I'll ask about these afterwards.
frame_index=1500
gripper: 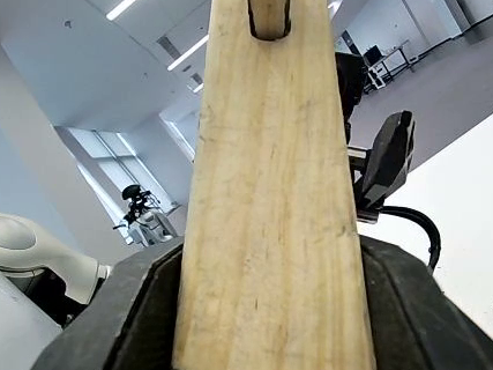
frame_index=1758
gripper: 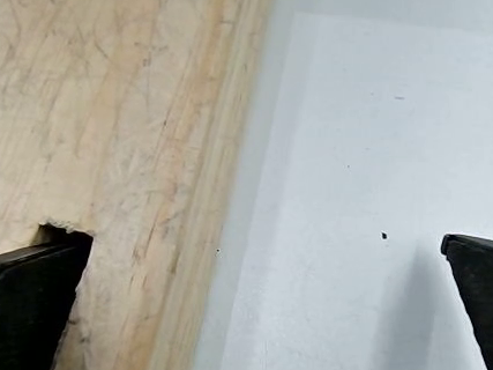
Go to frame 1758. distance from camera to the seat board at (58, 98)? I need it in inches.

4.0 in

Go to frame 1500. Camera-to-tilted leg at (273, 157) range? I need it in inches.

3.5 in

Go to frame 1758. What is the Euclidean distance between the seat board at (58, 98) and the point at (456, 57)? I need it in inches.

5.2 in

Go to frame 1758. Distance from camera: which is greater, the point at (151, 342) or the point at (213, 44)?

The point at (213, 44)

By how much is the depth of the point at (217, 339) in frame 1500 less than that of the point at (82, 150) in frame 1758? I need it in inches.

1.1 in

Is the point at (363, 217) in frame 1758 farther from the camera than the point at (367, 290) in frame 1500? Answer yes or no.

Yes

